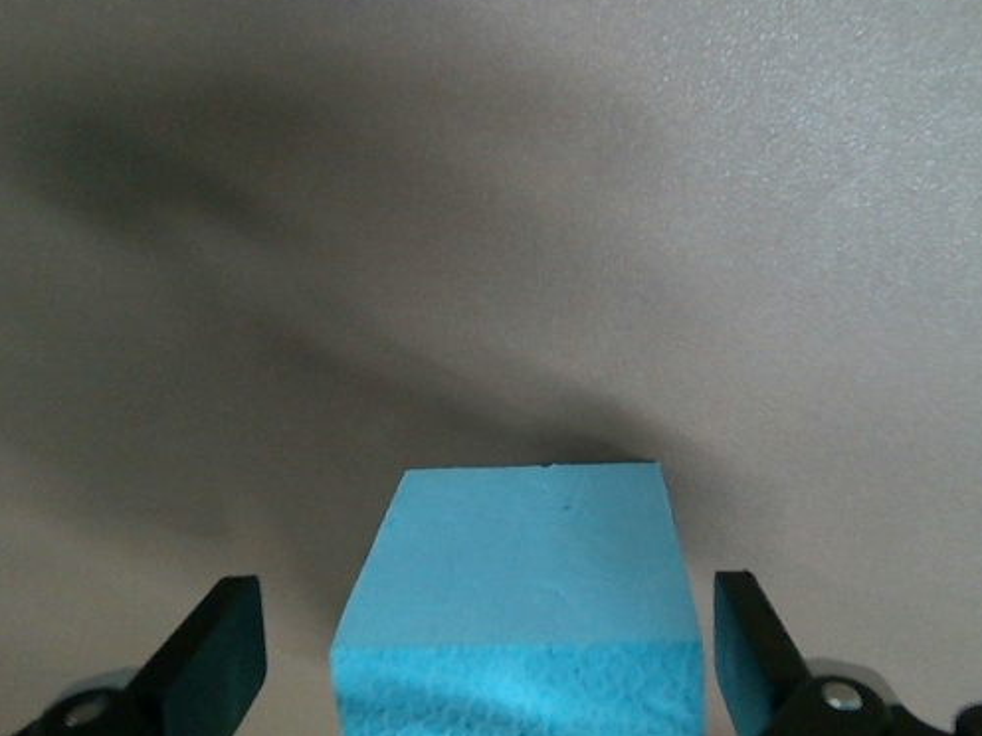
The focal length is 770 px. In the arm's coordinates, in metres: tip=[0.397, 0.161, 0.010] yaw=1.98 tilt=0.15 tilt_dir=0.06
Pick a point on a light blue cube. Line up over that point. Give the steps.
Light blue cube: pixel (519, 588)
Spot straight below the gripper: (490, 584)
Error right in the image ≈ 0.009 m
Error up in the image ≈ 0.020 m
Image right, in the arm's axes = (cos(yaw), sin(yaw)) = (cos(1.98), sin(1.98)) = (-0.398, 0.917)
Image up, in the arm's axes = (-sin(yaw), cos(yaw)) = (-0.917, -0.398)
Move = error right × image right + error up × image up = 0.009 × (-0.398, 0.917) + 0.020 × (-0.917, -0.398) = (-0.022, 0.000) m
Target = tip + move = (0.397, 0.161) + (-0.022, 0.000) = (0.375, 0.161) m
Length of the move = √((-0.022)² + 0.000²) = 0.022 m
Already lined up (within 0.02 m)? 0.022 ≥ 0.02, so no
